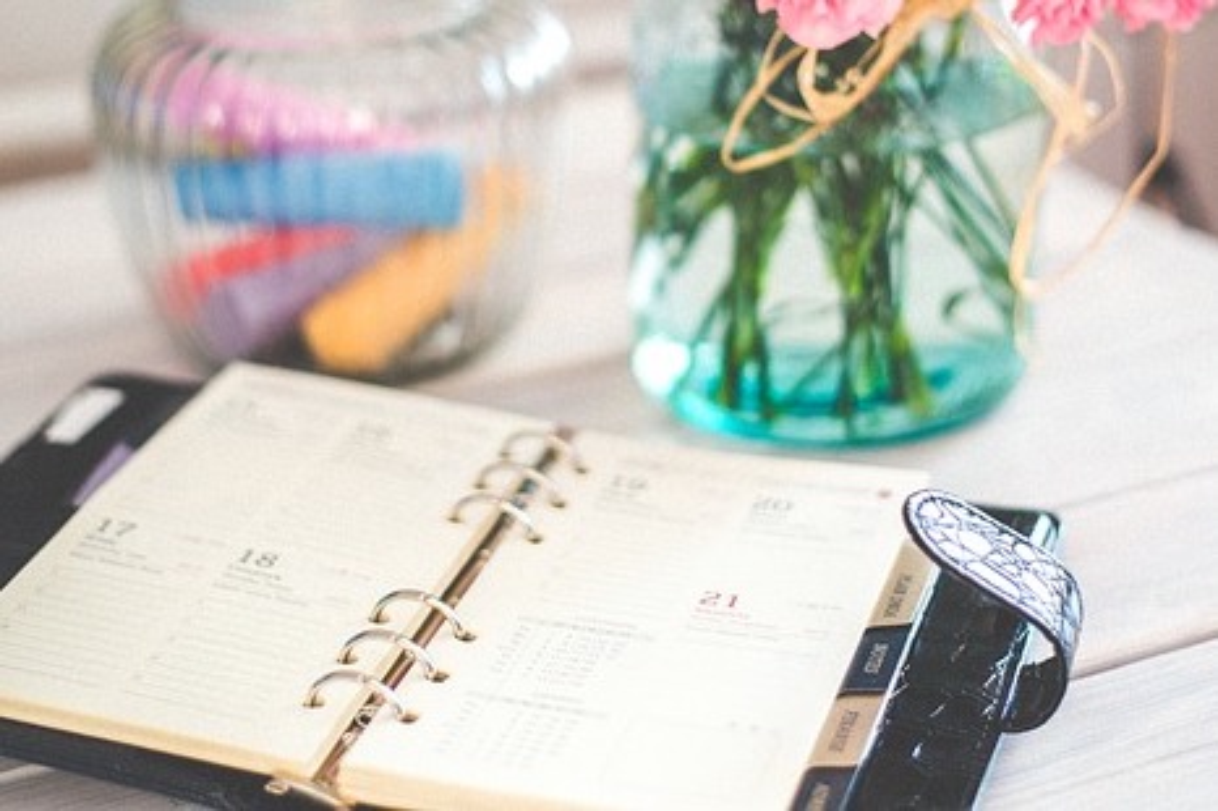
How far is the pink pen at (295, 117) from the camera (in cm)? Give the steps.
Opposite edges: (182, 68), (412, 144)
True size parallel to the image plane ≈ 6.8 cm
Size in pixels = √((412 - 182)² + (144 - 68)²) = 242 px
Focal length ≈ 2930 px
Distance from the camera = focal length · true size / size in pixels = 2930 · 6.8 / 242 = 82.3 cm
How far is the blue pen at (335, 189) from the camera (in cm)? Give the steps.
Opposite edges: (174, 189), (464, 189)
True size parallel to the image plane ≈ 8.2 cm
Size in pixels = 464 - 174 = 290 px
Distance from the camera = focal length · true size / size in pixels = 2930 · 8.2 / 290 = 82.8 cm
